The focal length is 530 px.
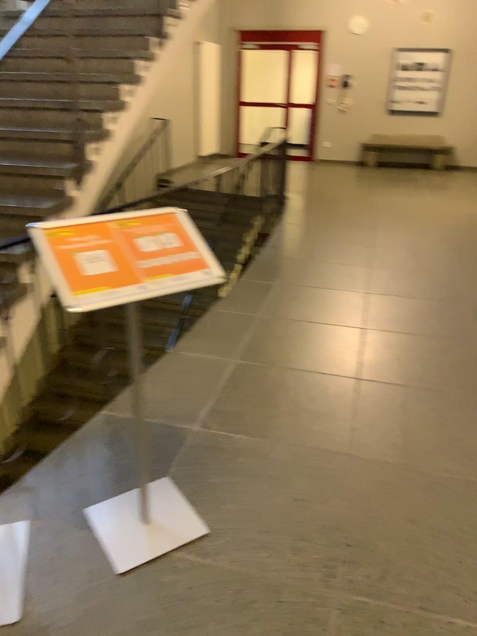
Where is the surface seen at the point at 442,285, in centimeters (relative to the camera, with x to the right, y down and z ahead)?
(163, -20, 420)

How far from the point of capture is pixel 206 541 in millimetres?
1776

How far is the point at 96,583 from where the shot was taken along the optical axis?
162 cm

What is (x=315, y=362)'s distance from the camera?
2.96m

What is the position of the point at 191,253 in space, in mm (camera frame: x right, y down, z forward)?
(-134, -167, 1524)

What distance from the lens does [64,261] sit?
1381mm

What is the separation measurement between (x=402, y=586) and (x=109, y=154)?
10.1ft

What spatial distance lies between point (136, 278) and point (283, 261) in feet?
10.9

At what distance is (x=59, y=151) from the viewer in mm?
3219

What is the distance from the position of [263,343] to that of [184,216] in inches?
65.9

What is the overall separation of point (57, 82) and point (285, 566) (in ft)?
11.3

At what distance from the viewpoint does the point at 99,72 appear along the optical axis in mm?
3770

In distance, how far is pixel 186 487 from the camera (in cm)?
202

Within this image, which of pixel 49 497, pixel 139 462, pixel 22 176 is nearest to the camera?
pixel 49 497

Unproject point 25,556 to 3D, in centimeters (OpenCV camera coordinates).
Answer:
(-69, 79, 170)

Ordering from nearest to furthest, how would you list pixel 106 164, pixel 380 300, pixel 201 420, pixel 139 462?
pixel 139 462 < pixel 201 420 < pixel 106 164 < pixel 380 300

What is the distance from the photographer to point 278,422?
2.44 metres

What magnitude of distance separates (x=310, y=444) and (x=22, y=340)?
1.47m

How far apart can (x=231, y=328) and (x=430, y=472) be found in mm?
1569

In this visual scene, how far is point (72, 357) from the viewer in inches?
98.0

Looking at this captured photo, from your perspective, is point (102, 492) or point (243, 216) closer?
point (102, 492)

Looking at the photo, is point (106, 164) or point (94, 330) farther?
point (106, 164)

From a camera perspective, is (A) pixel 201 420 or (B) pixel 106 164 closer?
(A) pixel 201 420
